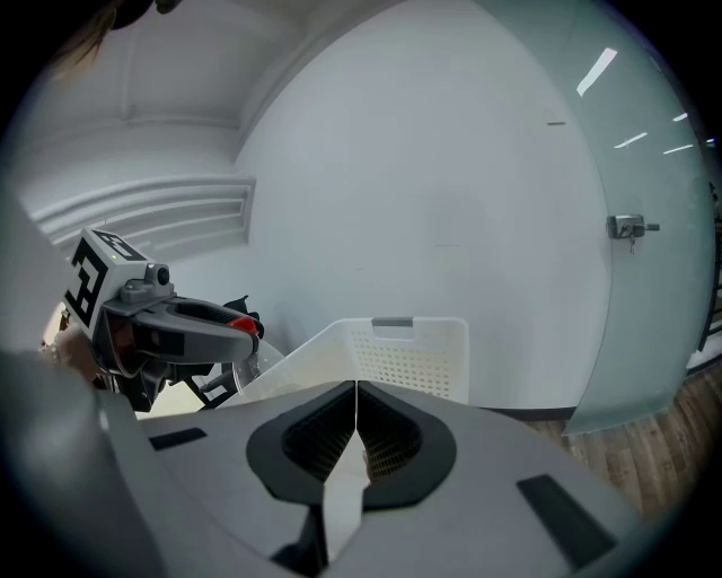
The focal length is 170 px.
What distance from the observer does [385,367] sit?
0.338 metres

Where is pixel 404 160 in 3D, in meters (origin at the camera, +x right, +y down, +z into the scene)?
(0.191, -0.570, 0.614)

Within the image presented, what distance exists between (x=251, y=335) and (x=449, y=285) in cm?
74.7

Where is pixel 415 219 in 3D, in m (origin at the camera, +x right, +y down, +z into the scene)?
(0.241, -0.320, 0.685)

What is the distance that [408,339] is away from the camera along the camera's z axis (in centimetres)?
29.8

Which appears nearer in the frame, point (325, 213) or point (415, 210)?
point (415, 210)

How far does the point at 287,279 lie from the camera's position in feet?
4.338

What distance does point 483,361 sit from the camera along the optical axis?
0.699 meters

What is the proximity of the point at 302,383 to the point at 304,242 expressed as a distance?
3.250 ft

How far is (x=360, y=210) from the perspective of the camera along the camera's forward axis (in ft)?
2.648

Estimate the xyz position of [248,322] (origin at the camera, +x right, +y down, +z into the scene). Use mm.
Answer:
(-109, 28, 149)

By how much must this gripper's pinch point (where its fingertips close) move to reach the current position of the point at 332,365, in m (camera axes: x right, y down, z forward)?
(-0.050, 0.096, 0.232)

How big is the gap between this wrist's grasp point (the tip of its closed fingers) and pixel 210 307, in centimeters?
16.8

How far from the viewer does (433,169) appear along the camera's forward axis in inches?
22.51

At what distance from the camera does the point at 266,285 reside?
1.542 m

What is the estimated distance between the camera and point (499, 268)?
561 mm

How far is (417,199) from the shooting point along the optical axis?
65.0 cm

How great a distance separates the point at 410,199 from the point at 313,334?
120.2cm

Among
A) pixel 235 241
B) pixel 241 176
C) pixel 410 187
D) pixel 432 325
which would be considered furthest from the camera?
pixel 235 241

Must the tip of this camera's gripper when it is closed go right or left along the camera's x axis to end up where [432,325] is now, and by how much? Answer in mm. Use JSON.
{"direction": "right", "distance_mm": 124}

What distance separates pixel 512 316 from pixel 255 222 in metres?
1.911

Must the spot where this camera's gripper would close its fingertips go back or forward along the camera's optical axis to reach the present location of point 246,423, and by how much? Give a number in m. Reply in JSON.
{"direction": "back", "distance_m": 0.054}

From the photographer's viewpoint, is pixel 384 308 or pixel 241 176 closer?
pixel 384 308

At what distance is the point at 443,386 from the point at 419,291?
0.554 metres

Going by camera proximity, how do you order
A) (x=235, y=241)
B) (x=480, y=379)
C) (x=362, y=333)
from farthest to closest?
(x=235, y=241) > (x=480, y=379) > (x=362, y=333)

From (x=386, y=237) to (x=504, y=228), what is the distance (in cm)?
50.3

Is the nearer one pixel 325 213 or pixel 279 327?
pixel 325 213
